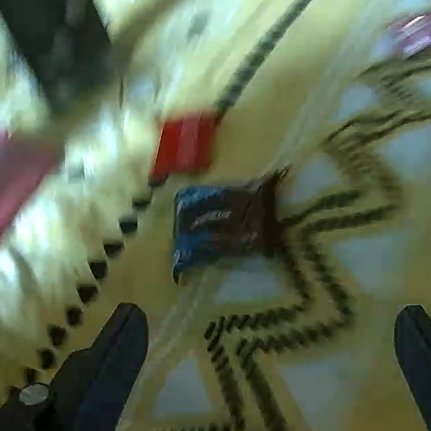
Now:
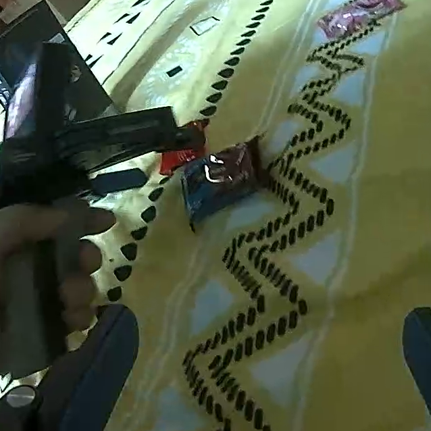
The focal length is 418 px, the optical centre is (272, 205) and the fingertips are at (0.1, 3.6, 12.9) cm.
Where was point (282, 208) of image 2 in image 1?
[290, 294]
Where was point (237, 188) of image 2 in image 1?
[240, 245]
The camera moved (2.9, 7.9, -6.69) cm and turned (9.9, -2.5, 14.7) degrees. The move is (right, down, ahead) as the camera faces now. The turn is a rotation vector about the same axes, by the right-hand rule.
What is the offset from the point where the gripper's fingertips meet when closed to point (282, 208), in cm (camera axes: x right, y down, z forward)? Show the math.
In image 1: (290, 294)
Lens distortion: small
Without the rotation = (290, 294) rotated by (-9.9, 2.5, -14.7) degrees = (342, 362)
Disparity in y = 362 - 208 = 154 px
Pixels from centre = 362 - 205 = 157 px
Depth = (focal length * move down - pixels from centre * move ahead) / disparity = (418 * 7.9 - 157 * (-6.69)) / 154 = (3302.2 - (-1050.33)) / 154 = 4352.53 / 154 = 28.3 cm
Right of the camera = (x - centre x) * depth / focal length = (282 - 272) * 28.3 / 418 = 0.7 cm
Down from the camera = (y - centre y) * depth / focal length = (208 - 205) * 28.3 / 418 = 0.2 cm
From the fingertips = (right, down, depth) - fingertips = (0.7, 0.2, 28.3) - (0.1, 3.6, 12.9) = (0.6, -3.4, 15.4) cm
Between the fingers? no
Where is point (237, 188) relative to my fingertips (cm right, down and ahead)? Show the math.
In image 1: (240, 245)
Lens distortion: small
Without the rotation = (240, 245) rotated by (-9.9, 2.5, -14.7) degrees = (278, 324)
Disparity in y = 324 - 188 = 136 px
Pixels from centre = 324 - 205 = 119 px
Depth = (focal length * move down - pixels from centre * move ahead) / disparity = (418 * 7.9 - 119 * (-6.69)) / 136 = (3302.2 - (-796.11)) / 136 = 4098.31 / 136 = 30.1 cm
Right of the camera = (x - centre x) * depth / focal length = (237 - 272) * 30.1 / 418 = -2.5 cm
Down from the camera = (y - centre y) * depth / focal length = (188 - 205) * 30.1 / 418 = -1.2 cm
From the fingertips = (right, down, depth) - fingertips = (-2.5, -1.2, 30.1) - (0.1, 3.6, 12.9) = (-2.6, -4.8, 17.2) cm
Between the fingers? no
